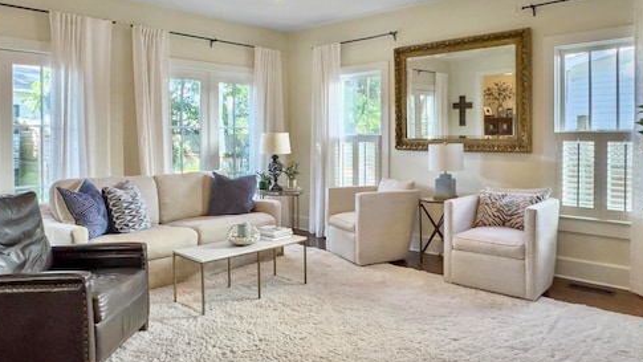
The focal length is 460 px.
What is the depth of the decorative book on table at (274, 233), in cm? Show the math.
Edge pixels: (259, 232), (292, 232)
Real size ≈ 28.1 cm
Apparent size = 292 − 259 = 33 px
Depth = focal length × real size / apparent size = 460 × 28.1 / 33 = 391.7 cm
